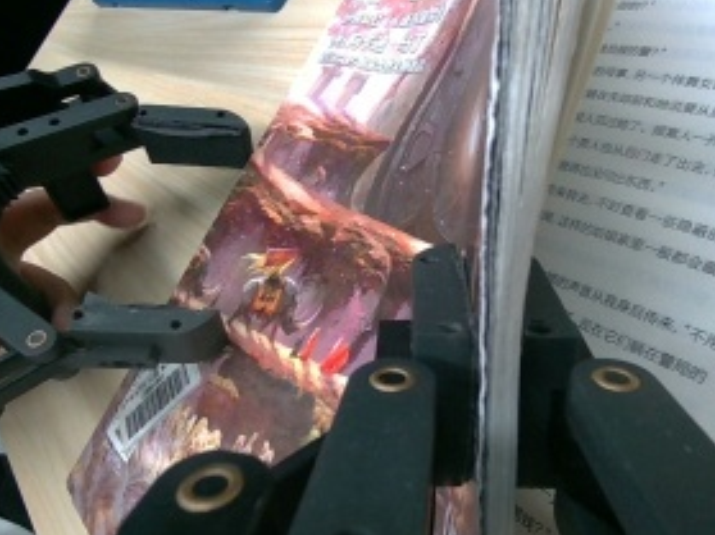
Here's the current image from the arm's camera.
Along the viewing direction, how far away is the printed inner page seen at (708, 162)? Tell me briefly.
The depth is 0.114 meters.
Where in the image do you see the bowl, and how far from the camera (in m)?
I can't answer that: there isn't a bowl in the photo.
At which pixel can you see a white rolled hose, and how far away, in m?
No white rolled hose in view, so I can't say.
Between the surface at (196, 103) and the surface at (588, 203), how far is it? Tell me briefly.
approx 0.206 meters
